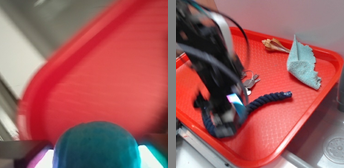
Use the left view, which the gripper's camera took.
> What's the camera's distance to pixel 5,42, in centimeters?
approx. 15.9 cm
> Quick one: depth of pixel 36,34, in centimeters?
approx. 15.3 cm
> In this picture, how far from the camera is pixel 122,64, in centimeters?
approx. 12.5 cm
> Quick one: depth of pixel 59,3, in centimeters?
approx. 15.5 cm
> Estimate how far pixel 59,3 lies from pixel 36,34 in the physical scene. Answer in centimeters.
approx. 3.9 cm
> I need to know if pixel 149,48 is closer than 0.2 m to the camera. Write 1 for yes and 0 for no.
1
